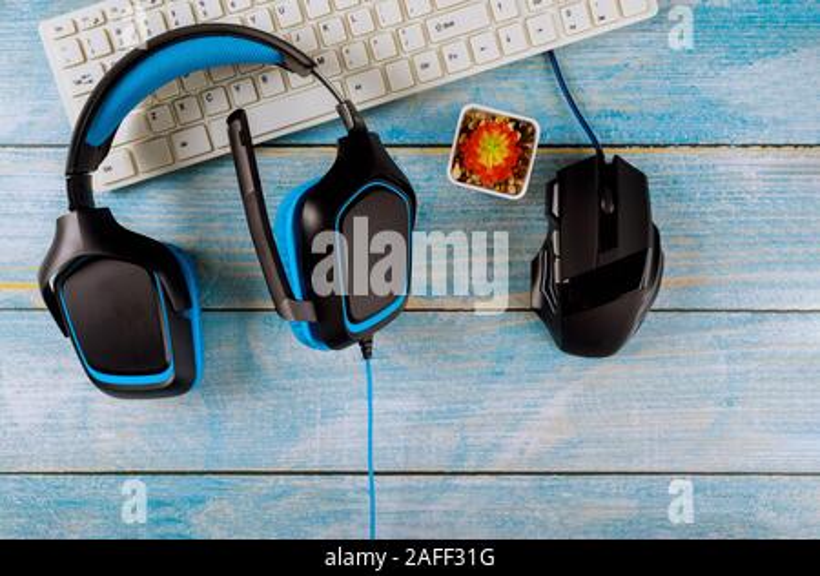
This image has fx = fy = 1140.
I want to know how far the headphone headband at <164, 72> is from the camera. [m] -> Around 0.680 m.
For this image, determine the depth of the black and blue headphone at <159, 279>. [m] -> Around 0.700 m.
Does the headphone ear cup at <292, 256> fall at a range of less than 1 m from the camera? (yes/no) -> Yes.
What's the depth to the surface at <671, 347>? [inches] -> Around 29.7 in.
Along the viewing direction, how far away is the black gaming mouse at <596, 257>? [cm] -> Around 69.6 cm.
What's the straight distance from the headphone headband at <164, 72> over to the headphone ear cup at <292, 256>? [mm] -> Around 135 mm.
